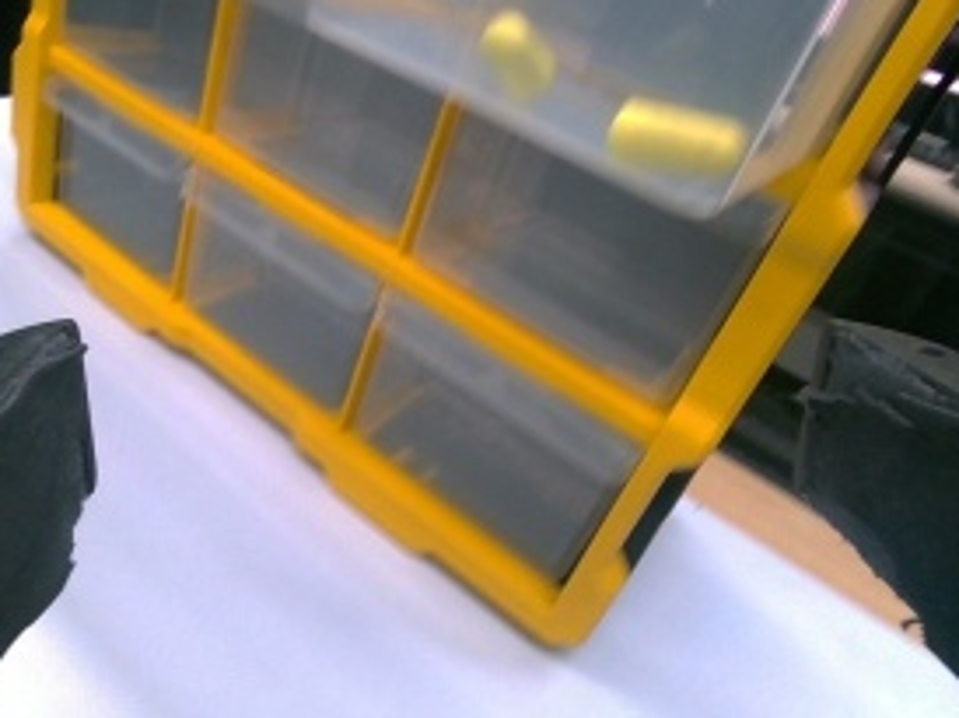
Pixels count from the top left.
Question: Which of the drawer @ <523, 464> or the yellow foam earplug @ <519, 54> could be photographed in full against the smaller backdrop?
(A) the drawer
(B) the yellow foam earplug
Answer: B

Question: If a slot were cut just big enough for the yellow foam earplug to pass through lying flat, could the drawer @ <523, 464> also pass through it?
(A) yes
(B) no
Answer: B

